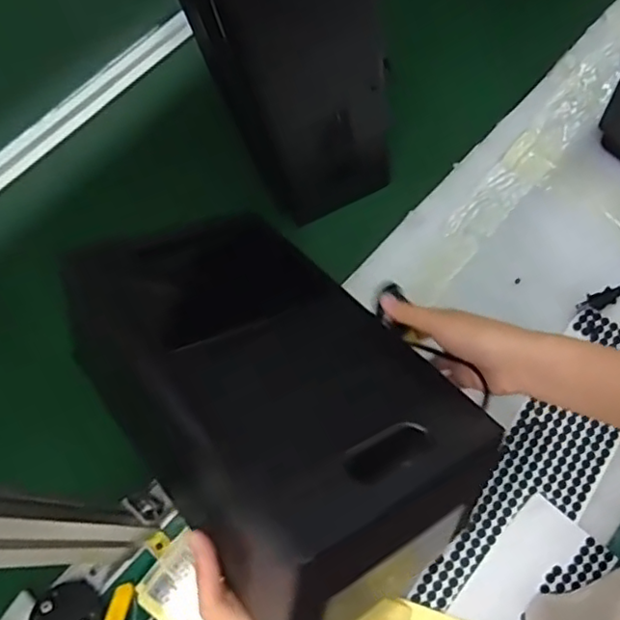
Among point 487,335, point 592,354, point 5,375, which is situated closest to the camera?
point 592,354

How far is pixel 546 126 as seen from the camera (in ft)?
2.42

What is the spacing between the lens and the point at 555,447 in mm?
624

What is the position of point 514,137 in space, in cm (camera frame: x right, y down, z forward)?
(25.4, -21.1, 73.8)

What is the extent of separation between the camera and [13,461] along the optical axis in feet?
2.85

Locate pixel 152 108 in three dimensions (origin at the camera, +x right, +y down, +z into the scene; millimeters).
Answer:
(-181, -245, 814)

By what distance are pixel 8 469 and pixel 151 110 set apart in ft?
1.59

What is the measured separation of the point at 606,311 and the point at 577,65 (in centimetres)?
33.5

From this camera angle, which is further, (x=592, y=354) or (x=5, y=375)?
(x=5, y=375)

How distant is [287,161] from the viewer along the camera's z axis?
644 millimetres

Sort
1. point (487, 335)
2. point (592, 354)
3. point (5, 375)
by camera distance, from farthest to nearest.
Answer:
1. point (5, 375)
2. point (487, 335)
3. point (592, 354)

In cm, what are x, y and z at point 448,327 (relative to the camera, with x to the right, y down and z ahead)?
(10.9, 1.4, 46.8)

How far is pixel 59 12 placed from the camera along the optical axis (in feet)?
4.23

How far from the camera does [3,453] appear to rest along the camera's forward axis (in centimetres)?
86.5

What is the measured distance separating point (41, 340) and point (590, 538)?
2.368ft

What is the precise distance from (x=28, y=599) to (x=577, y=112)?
0.80 metres

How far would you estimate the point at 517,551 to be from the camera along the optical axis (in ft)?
1.95

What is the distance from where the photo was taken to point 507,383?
1.482ft

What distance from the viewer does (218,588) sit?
0.46m

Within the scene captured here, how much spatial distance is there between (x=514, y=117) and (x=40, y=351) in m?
0.69

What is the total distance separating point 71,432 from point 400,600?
1.707 ft

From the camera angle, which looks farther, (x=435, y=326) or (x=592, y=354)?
(x=435, y=326)
